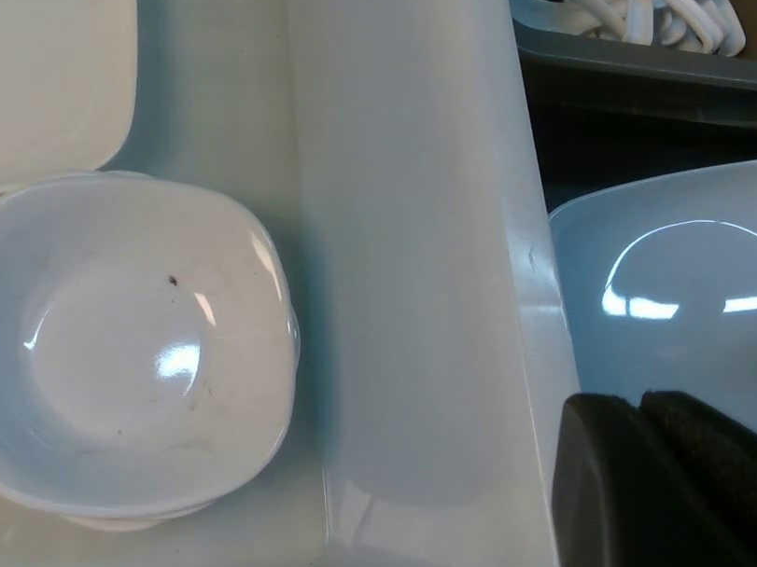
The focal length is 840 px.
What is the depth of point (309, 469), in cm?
35.7
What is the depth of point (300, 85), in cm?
40.6
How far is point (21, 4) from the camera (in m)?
0.37
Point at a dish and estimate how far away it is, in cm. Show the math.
Pixel: (118, 361)
Endpoints: (96, 526), (129, 177)
Apparent size = √((129 - 96)² + (526 - 177)²) = 351 px
Physical size ≈ 12.8 cm
Depth = focal length · physical size / apparent size = 840 · 12.8 / 351 = 30.6 cm
